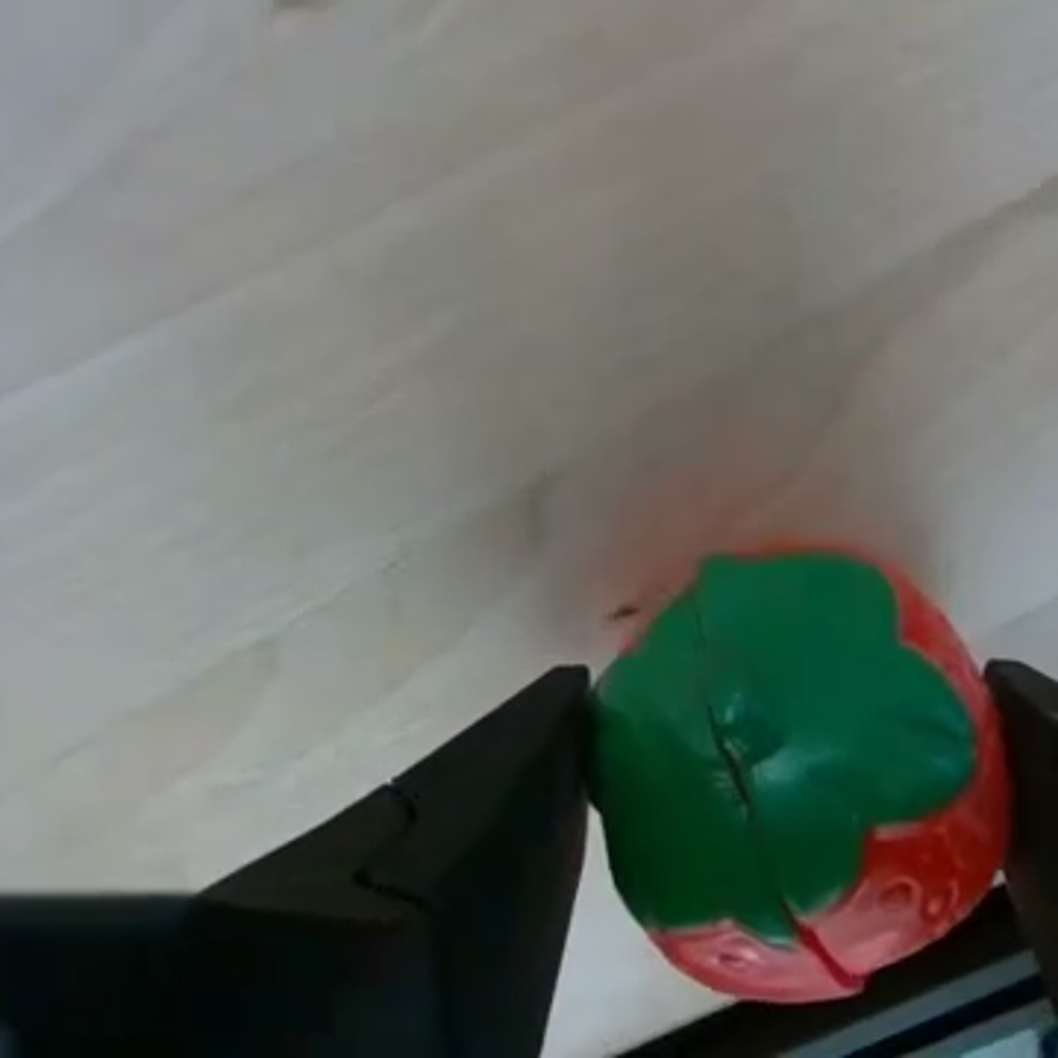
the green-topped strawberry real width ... 1.5 in
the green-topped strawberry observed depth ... 3.2 in
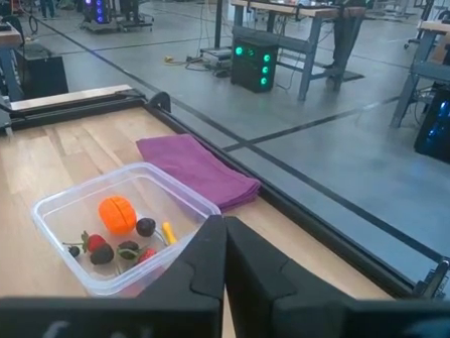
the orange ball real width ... 1.6 in
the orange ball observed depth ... 16.2 in
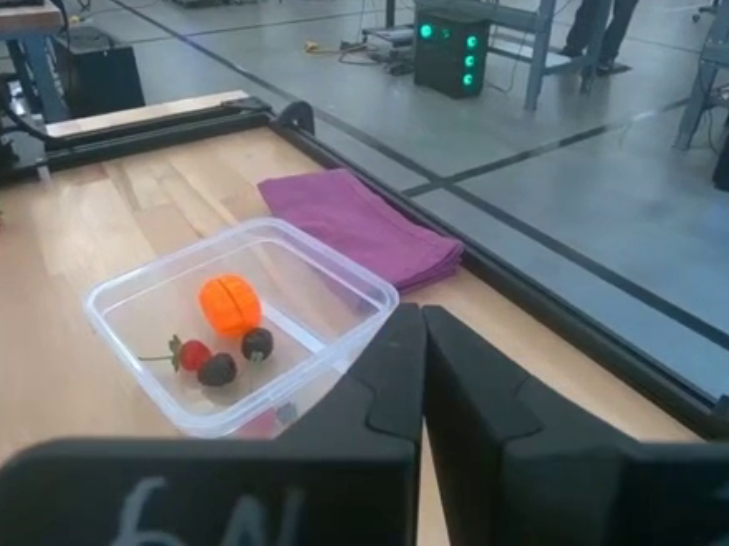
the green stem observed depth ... 15.6 in
